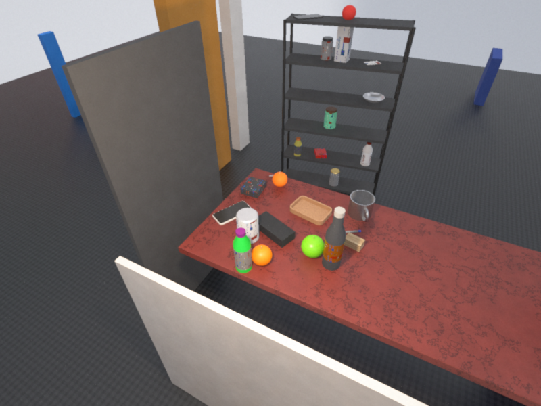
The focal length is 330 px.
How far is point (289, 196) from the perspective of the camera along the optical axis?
53.57 inches

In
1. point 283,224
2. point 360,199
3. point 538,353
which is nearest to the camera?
point 538,353

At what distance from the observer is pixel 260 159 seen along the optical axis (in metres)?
2.779

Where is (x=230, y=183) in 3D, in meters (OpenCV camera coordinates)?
(-0.303, -0.145, 2.526)

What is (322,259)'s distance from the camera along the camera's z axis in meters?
1.091

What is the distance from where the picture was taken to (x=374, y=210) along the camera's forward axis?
1.293 metres

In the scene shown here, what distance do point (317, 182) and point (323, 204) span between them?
4.037 ft

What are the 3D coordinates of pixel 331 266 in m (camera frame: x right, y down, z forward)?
(0.194, 0.202, 1.061)

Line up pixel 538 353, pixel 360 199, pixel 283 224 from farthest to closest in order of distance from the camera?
pixel 360 199
pixel 283 224
pixel 538 353

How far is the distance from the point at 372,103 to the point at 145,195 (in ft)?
4.737

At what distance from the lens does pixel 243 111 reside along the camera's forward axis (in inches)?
107.72

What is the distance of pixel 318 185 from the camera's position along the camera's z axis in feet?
8.123

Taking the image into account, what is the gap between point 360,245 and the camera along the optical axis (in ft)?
3.650

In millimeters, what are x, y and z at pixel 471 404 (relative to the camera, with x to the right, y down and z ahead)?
(820, 823, 1365)

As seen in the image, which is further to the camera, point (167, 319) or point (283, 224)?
point (283, 224)

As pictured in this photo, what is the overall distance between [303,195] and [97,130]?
0.752m

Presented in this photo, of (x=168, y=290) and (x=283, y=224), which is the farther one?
(x=283, y=224)

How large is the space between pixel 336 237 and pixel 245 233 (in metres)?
0.268

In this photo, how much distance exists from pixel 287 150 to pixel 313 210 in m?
1.222

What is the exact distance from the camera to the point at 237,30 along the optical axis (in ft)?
7.641

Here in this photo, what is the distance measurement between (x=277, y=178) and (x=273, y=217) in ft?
0.731

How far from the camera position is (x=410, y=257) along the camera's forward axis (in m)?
1.111
